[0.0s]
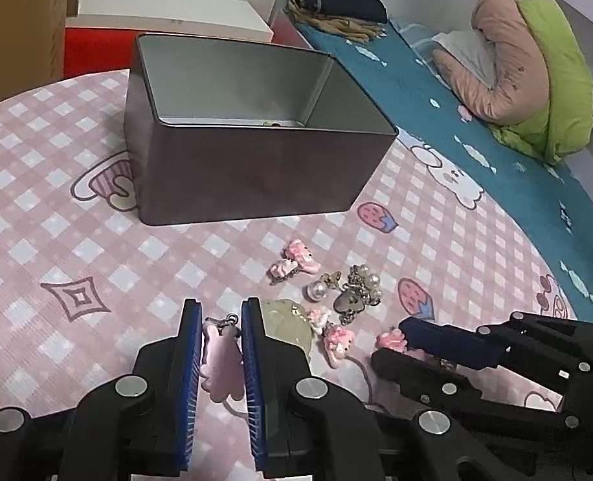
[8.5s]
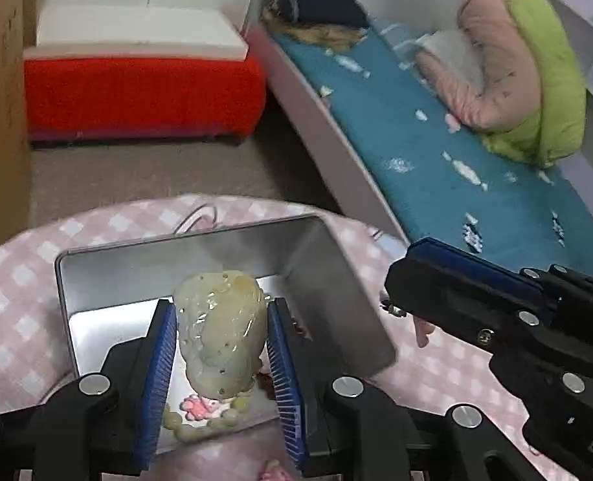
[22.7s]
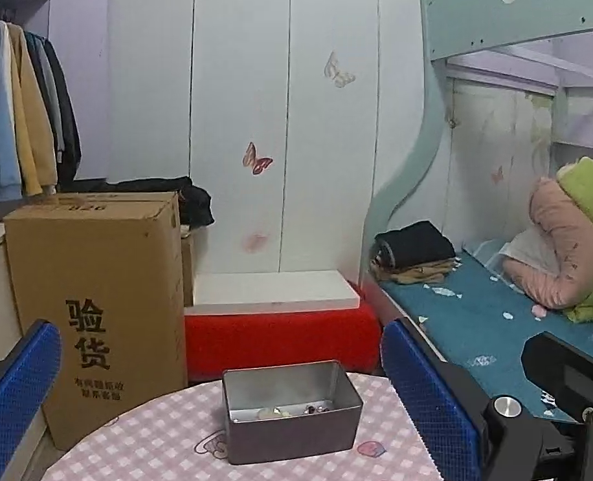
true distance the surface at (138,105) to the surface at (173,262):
79.3 centimeters.
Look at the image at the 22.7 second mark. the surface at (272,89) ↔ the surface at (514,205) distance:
140.7 centimeters.
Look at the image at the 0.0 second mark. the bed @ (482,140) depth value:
124.5 centimeters.
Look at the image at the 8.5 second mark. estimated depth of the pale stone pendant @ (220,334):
11.6 centimeters.
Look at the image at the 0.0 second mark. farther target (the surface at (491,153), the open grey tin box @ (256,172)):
The surface at (491,153).
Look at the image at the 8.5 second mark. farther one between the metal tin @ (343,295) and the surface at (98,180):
The surface at (98,180).
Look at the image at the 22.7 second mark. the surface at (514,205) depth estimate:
193.8 centimeters.
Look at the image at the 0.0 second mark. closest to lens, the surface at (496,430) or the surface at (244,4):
The surface at (496,430).
